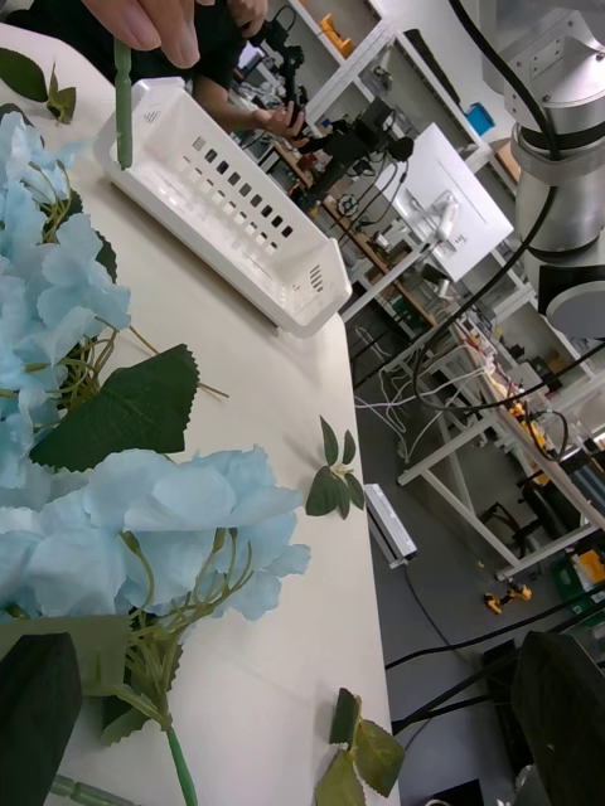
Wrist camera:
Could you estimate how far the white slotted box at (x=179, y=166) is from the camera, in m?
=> 0.805 metres
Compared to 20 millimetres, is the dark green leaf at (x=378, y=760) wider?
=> Yes
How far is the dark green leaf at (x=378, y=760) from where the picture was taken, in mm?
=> 321 millimetres
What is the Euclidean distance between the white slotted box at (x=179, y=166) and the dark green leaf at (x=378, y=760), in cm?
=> 82.8 centimetres
